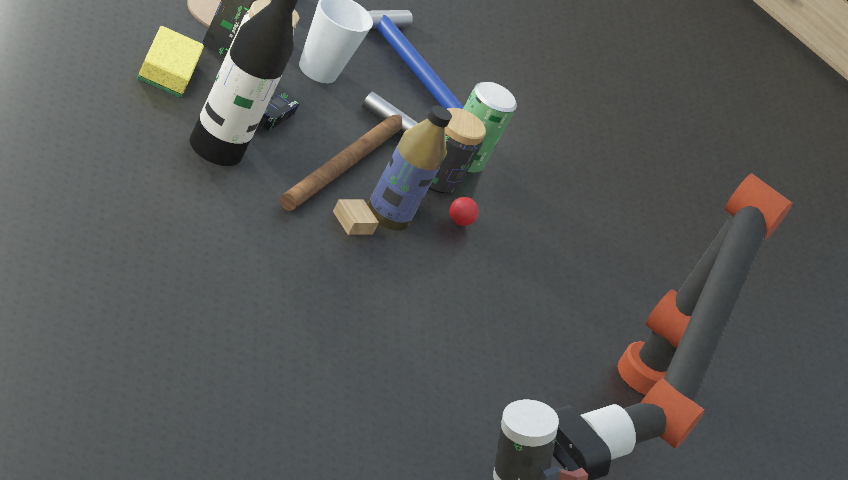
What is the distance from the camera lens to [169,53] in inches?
133.81

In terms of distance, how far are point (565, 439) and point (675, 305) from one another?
1.234 ft

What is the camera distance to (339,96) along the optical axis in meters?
3.562

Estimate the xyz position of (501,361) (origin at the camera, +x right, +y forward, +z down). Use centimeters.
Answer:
(10.1, 323.0, 15.9)

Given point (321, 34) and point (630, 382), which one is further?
point (321, 34)

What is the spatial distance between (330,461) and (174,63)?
0.715 meters

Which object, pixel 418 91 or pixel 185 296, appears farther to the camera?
pixel 418 91

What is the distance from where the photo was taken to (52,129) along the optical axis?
3.211 meters

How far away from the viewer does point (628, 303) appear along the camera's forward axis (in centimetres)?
346.1

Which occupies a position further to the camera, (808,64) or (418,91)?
(808,64)

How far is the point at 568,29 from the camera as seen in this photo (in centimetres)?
400.6

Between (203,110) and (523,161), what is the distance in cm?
56.1

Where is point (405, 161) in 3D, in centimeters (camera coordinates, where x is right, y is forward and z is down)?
(-2.5, 329.8, -10.5)

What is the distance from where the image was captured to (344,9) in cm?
357.3

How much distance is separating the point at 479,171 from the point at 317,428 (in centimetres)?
70.0

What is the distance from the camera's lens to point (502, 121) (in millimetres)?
3495

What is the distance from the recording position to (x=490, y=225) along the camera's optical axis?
3467 mm
